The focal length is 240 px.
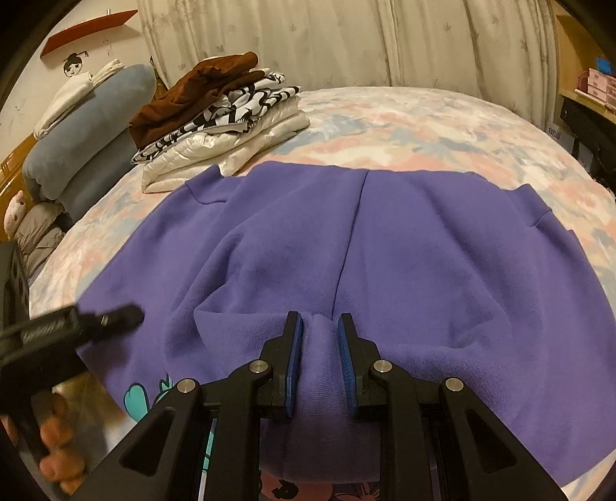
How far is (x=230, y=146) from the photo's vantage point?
34.1cm

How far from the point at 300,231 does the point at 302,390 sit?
4.23 inches

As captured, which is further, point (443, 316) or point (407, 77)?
point (407, 77)

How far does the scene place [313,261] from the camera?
0.14m

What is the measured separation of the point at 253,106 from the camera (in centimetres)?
34.1

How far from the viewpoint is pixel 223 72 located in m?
0.30

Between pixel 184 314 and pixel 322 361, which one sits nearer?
pixel 322 361

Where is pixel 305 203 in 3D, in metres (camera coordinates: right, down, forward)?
(-0.005, -0.047, 0.186)

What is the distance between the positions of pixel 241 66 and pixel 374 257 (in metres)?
0.46

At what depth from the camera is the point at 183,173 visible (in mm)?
333

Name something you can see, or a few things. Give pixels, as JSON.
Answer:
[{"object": "flowered bedspread", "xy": [424, 123]}, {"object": "large purple sweatshirt", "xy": [424, 239]}]

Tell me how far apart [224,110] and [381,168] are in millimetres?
269

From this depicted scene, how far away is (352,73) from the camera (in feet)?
3.15

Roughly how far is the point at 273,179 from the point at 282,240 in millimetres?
92

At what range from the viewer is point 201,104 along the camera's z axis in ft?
1.04

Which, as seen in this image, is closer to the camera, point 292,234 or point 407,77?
point 292,234

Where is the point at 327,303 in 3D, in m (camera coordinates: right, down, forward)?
(0.008, 0.022, 0.126)

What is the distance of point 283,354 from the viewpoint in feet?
0.27
